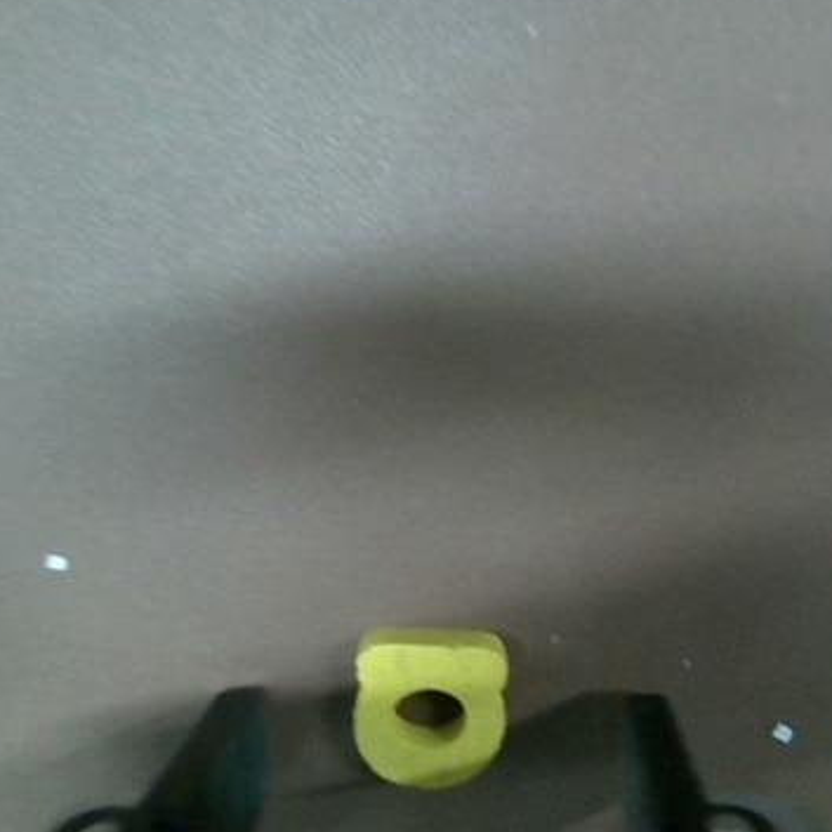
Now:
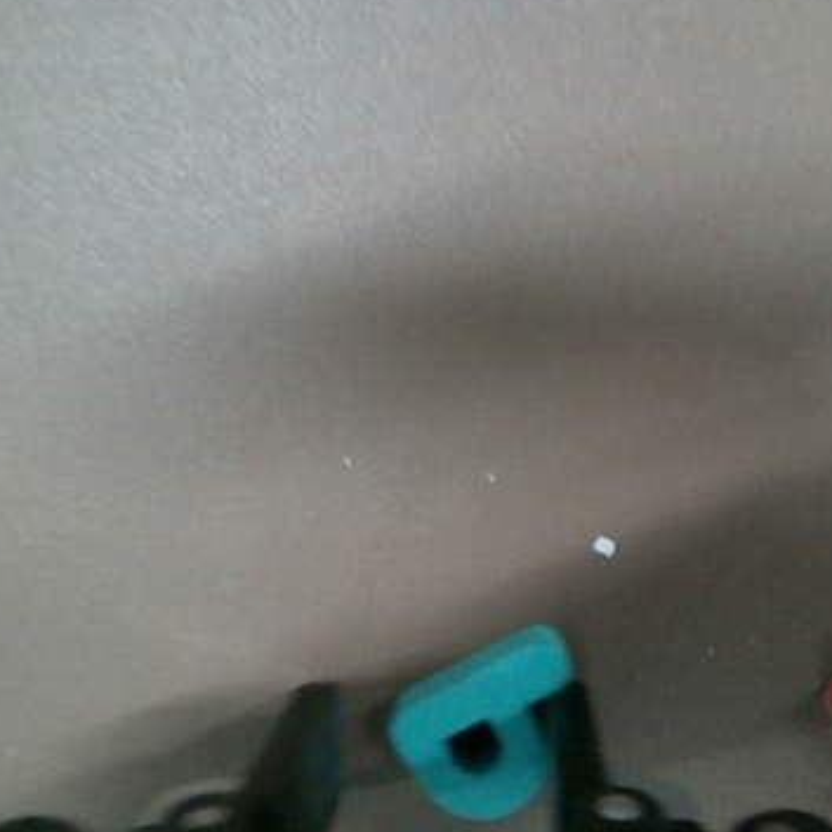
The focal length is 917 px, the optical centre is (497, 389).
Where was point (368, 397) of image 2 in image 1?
[585, 583]
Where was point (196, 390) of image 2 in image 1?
[423, 564]
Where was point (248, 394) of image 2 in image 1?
[472, 572]
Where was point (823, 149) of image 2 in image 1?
out of view
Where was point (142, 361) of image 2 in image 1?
[375, 533]
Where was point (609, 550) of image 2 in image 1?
[788, 739]
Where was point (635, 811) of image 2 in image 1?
on the gripper
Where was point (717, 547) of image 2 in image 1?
out of view
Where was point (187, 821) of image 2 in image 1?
on the gripper
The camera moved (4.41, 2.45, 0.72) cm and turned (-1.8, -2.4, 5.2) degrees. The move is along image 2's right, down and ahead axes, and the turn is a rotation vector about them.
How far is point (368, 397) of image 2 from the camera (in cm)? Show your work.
Match in image 1: (585, 583)
Lens distortion: small
Corrected for the turn = (585, 583) rotated by (1.8, 2.4, -5.2) degrees = (639, 544)
Shift in x = 639 - 368 = 271 px
Pixels from centre = 639 - 497 = 142 px
Depth = (focal length · move right - pixels from centre · move ahead) / shift = (917 · 4.41 - 142 · 0.72) / 271 = (4043.97 - 102.24) / 271 = 3941.73 / 271 = 14.5 cm
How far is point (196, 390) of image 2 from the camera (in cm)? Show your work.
Match in image 1: (423, 564)
Lens distortion: small
Corrected for the turn = (423, 564) rotated by (1.8, 2.4, -5.2) degrees = (477, 538)
Shift in x = 477 - 196 = 281 px
Pixels from centre = 477 - 497 = -20 px
Depth = (focal length · move right - pixels from centre · move ahead) / shift = (917 · 4.41 - (-20) · 0.72) / 281 = (4043.97 - (-14.4)) / 281 = 4058.37 / 281 = 14.4 cm
